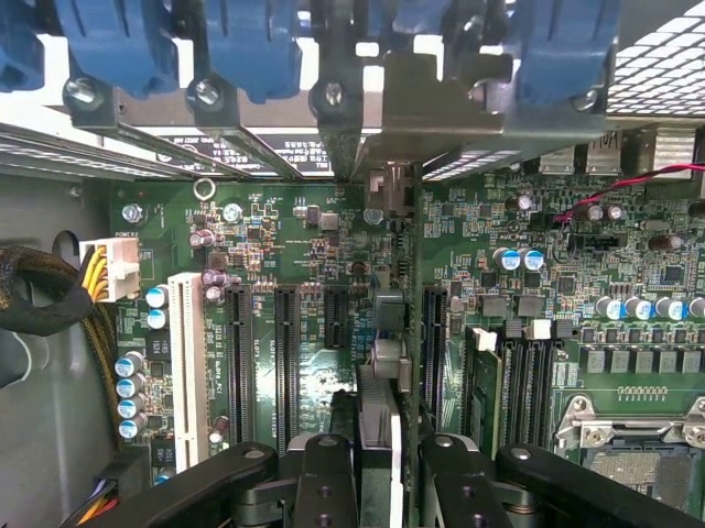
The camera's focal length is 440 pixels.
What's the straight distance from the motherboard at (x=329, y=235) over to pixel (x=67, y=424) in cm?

12.5

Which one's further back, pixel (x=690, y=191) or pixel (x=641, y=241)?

pixel (x=641, y=241)

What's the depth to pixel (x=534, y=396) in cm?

18.6

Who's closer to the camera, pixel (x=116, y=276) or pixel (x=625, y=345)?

pixel (x=116, y=276)

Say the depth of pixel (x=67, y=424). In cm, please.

16.4

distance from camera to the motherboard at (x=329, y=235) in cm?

18.1

